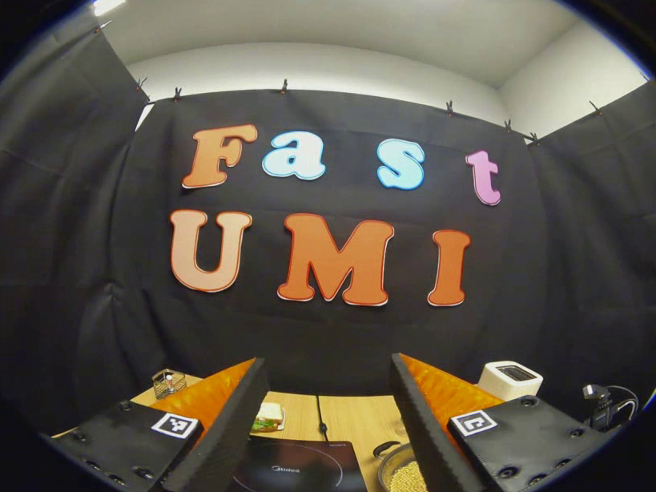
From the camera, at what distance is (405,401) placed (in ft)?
0.323

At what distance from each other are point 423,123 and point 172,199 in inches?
42.96

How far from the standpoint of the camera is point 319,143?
912 mm

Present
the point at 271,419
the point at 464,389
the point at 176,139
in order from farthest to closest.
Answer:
the point at 176,139
the point at 271,419
the point at 464,389

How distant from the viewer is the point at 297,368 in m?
0.766

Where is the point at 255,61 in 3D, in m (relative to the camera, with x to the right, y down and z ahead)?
(-0.680, -2.007, 1.762)

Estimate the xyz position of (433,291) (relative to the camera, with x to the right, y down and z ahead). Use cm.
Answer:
(35.2, 17.1, 78.9)

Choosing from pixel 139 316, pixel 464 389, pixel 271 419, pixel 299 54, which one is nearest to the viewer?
pixel 464 389

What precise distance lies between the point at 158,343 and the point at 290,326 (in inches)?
21.58

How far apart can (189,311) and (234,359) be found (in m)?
0.248

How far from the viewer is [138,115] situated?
34.37 inches

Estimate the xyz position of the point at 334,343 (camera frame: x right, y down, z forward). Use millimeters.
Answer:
(22, 359, 778)

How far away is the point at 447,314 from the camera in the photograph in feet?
2.575

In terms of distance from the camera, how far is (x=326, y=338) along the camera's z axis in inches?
30.75

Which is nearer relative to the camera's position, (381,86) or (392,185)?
(392,185)

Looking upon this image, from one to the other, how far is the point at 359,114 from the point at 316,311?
2.964 feet

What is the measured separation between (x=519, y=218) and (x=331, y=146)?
2.751 ft

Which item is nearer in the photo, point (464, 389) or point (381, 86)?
point (464, 389)

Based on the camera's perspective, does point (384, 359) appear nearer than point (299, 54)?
Yes

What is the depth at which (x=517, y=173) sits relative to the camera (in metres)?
0.873

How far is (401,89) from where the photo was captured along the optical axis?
1.908m

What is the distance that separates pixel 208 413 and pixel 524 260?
3.661ft

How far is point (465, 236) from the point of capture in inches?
32.35
